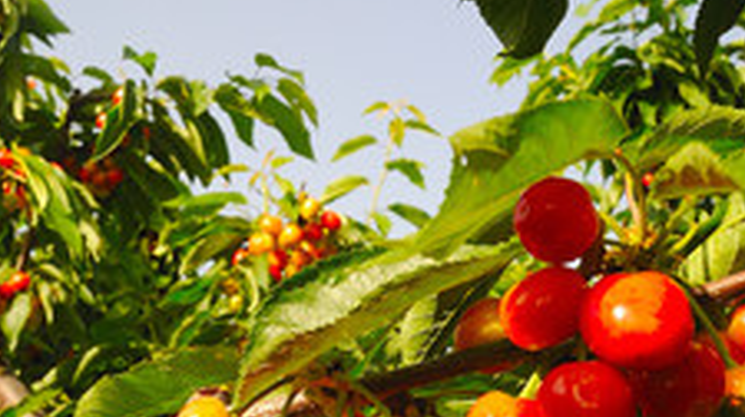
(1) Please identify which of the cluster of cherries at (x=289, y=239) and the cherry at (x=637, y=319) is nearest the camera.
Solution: The cherry.
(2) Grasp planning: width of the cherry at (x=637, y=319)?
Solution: 2.2 cm.
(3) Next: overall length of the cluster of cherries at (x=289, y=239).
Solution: 10.6 cm.
